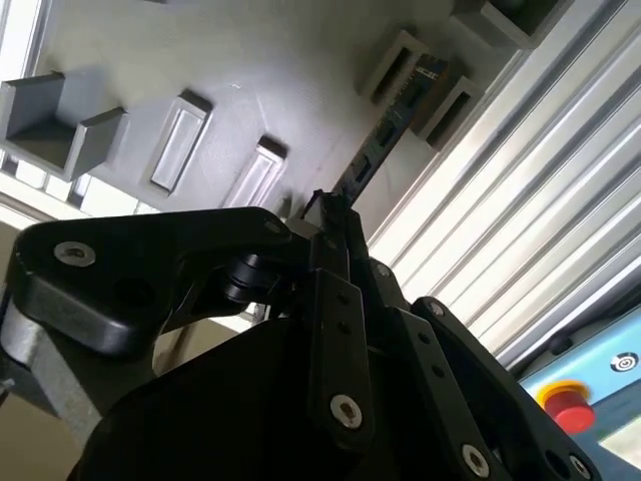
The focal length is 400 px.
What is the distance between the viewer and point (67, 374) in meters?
0.063

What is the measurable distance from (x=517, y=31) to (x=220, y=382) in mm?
176

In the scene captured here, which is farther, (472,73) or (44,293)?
(472,73)

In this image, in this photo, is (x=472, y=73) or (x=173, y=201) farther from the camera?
(x=173, y=201)

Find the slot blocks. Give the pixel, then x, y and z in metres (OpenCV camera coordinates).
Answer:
(393,58), at (0.034, -0.084, 0.184)

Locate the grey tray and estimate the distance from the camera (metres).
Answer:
[301, 71], 0.206 metres

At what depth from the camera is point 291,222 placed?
0.128m

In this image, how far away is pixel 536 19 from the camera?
0.550ft

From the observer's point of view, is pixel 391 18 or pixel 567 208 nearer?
pixel 391 18

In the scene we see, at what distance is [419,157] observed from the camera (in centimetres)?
22.7

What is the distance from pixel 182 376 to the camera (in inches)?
2.58

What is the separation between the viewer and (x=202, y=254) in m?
0.089

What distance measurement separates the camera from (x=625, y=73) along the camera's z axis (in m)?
0.211

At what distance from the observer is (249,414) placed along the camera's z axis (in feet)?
0.212

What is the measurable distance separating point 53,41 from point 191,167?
91 millimetres

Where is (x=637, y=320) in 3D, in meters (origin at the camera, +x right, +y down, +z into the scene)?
(0.206, 0.052, 0.254)

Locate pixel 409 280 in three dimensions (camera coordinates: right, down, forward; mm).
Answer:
(63, 28, 277)

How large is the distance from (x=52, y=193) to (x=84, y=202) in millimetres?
20
